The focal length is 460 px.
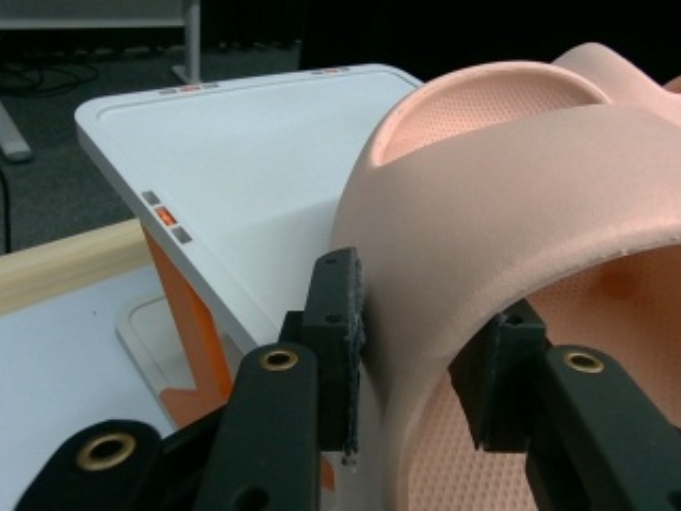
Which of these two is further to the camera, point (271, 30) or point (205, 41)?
point (271, 30)

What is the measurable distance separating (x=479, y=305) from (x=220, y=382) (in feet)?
0.516

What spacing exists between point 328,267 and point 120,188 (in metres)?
0.150

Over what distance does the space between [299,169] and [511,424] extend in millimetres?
183

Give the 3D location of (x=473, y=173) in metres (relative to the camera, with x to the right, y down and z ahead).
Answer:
(0.027, -0.016, 0.092)

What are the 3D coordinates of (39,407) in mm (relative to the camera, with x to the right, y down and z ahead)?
(-186, 95, 294)

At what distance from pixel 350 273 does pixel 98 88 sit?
7.072 feet

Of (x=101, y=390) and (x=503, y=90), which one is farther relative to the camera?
(x=101, y=390)

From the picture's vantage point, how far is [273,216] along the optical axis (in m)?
0.205

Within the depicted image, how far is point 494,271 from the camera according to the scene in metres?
0.073

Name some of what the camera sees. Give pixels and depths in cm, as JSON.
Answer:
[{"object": "orange side panel", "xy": [192, 328], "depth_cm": 20.2}, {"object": "pink strap", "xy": [592, 182], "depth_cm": 7.8}]

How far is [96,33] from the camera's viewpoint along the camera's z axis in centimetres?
203.3

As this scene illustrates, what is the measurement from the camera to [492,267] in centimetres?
7.4

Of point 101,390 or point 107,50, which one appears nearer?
point 101,390

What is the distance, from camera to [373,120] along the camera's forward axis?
0.294 m

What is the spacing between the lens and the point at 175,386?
310mm

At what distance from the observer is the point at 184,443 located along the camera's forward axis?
6.5 centimetres

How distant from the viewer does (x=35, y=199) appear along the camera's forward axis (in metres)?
1.384
